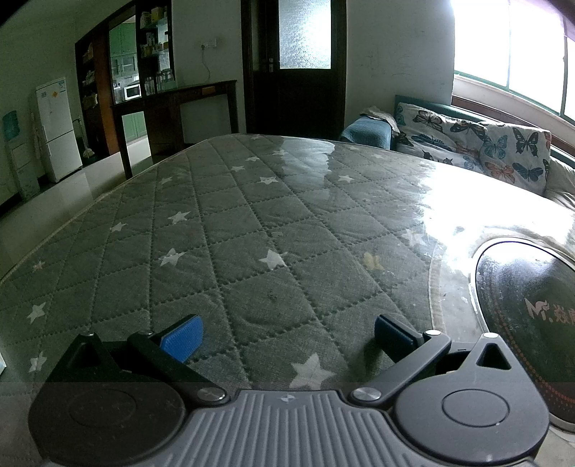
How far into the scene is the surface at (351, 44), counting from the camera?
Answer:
Roughly 147.5 cm.
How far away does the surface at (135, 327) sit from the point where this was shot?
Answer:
Roughly 16.6 cm.
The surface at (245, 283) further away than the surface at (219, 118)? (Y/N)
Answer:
N.
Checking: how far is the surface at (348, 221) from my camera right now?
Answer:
Roughly 27.1 cm.
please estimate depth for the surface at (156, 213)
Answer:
Roughly 29.6 cm.
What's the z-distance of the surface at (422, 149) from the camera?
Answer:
Roughly 132.2 cm.
